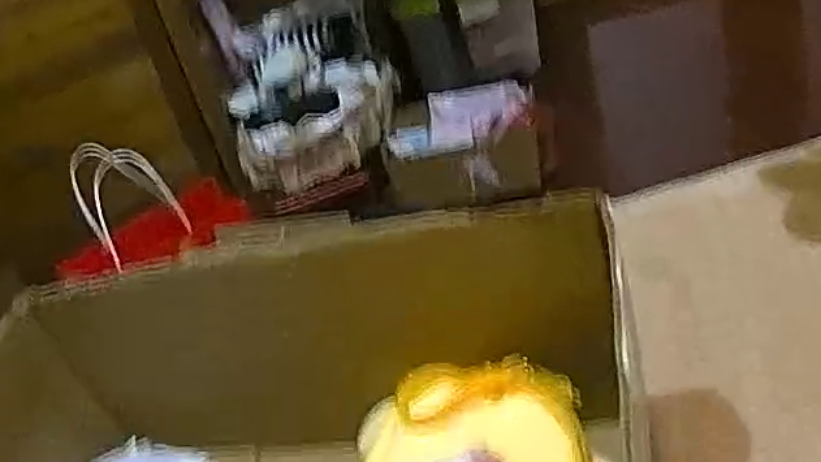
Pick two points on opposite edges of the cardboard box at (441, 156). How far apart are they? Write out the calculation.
True size ≈ 23.9 cm
Endpoints: (385, 156), (540, 156)
Size in pixels = 540 - 385 = 155 px
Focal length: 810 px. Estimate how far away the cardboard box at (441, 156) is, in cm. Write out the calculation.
Distance = focal length · true size / size in pixels = 810 · 23.9 / 155 = 124.9 cm
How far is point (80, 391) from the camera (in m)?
0.336
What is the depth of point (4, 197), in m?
1.412
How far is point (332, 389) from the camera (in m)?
0.316
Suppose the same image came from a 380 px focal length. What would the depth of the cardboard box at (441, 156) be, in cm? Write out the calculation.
Distance = focal length · true size / size in pixels = 380 · 23.9 / 155 = 58.6 cm
